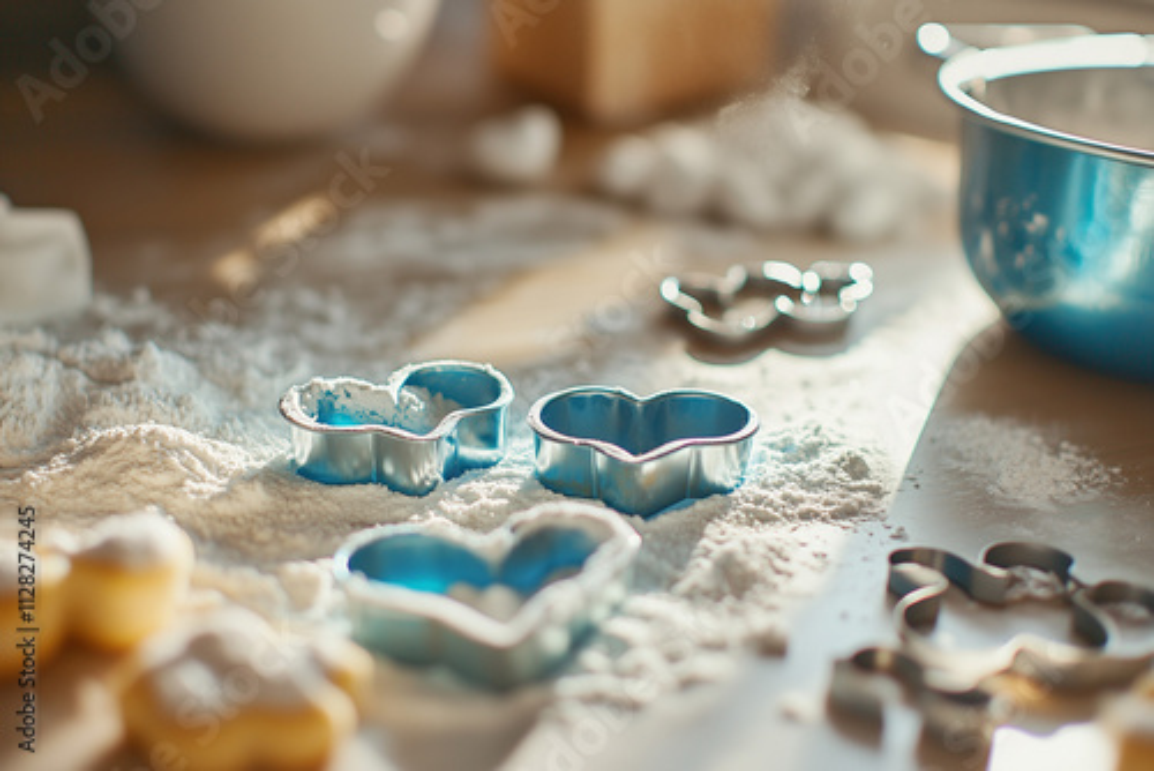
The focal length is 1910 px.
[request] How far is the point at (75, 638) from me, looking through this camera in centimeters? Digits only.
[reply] 42.5
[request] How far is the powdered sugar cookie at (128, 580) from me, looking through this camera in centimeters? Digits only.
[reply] 41.4
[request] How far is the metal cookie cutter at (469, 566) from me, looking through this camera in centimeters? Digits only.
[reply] 43.8
